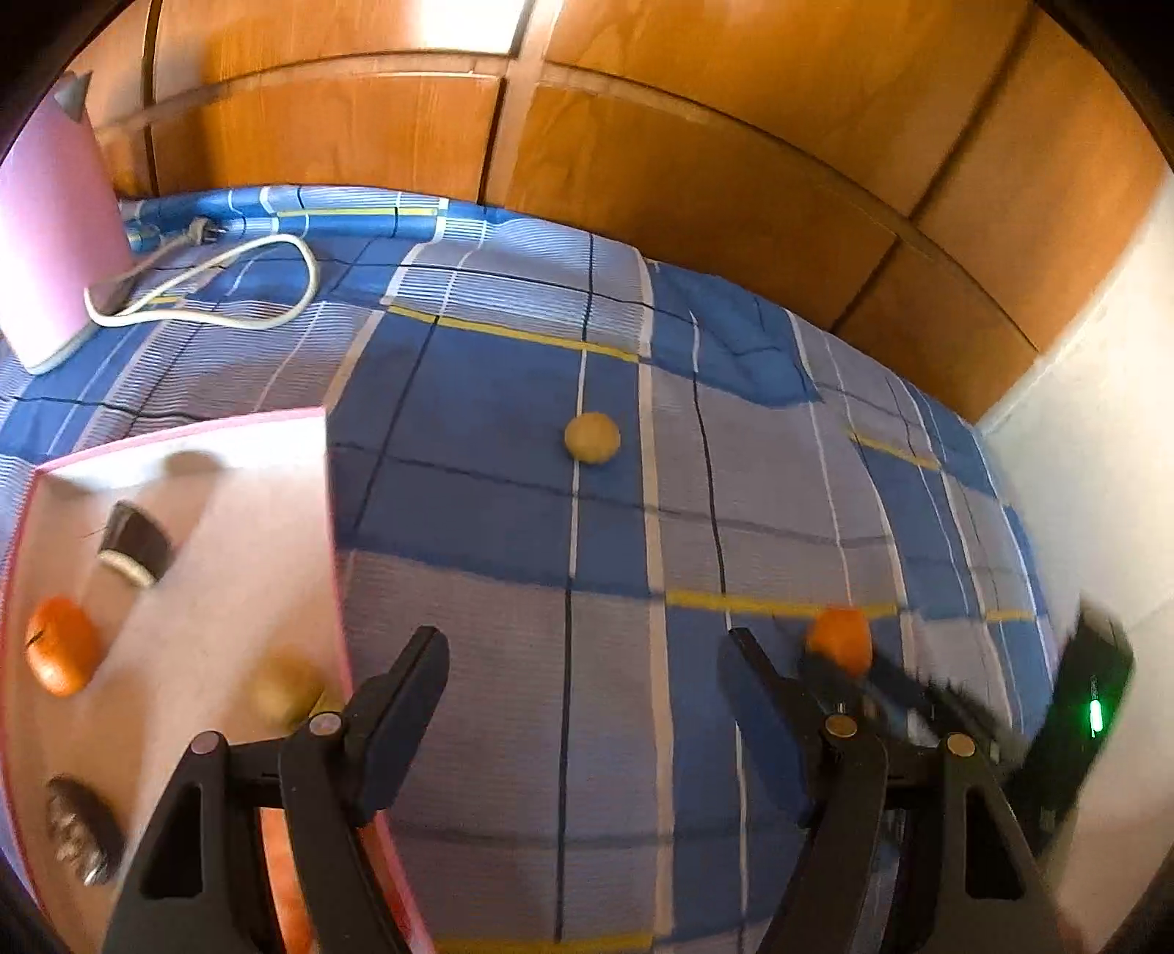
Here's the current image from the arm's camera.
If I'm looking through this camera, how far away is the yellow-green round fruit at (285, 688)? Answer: Roughly 11.4 cm
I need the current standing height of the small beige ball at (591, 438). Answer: Roughly 1.8 cm
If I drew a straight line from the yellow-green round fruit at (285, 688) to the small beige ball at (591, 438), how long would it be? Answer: Roughly 17.3 cm
